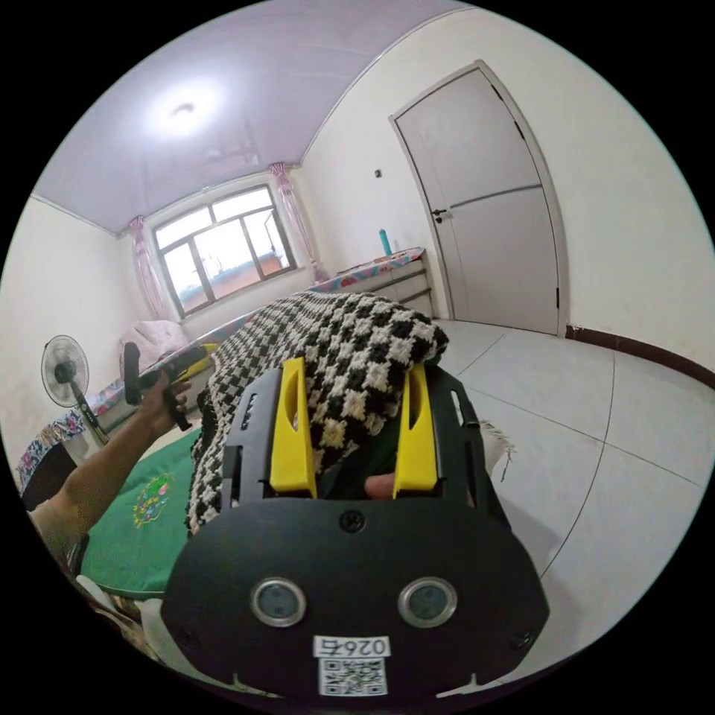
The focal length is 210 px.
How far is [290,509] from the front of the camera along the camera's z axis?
0.152ft

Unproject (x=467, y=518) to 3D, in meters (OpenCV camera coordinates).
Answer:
(0.030, 0.043, 0.043)

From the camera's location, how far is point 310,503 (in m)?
0.05

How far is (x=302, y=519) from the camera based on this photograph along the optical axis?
0.145 ft

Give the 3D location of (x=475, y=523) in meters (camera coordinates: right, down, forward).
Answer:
(0.032, 0.044, 0.041)

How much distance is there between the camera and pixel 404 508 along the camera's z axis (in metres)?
0.05

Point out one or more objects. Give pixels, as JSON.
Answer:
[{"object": "vest", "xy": [335, 357]}]

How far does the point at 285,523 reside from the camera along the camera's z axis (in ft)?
0.14

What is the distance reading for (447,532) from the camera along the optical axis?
4.0cm

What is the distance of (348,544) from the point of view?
39 mm

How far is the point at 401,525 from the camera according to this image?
0.04 metres
